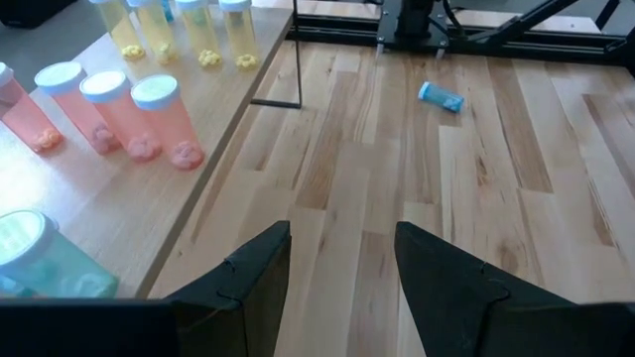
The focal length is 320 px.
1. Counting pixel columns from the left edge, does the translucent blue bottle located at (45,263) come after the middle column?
no
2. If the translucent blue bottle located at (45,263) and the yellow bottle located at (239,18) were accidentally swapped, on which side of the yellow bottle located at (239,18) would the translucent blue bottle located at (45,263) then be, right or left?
right
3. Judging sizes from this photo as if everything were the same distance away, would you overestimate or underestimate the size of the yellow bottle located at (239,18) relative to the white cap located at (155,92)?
underestimate
